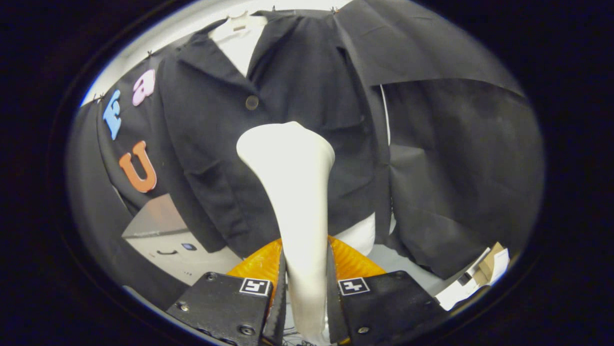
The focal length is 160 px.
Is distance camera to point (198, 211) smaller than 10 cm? no
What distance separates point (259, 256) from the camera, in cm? The camera is 9.5 cm from point (259, 256).
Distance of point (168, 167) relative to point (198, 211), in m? ~0.095 m
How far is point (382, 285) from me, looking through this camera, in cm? Close to 5.3 cm.
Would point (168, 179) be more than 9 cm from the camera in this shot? yes
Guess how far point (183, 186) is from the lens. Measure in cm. Point (183, 186) sits about 20.3 cm away.
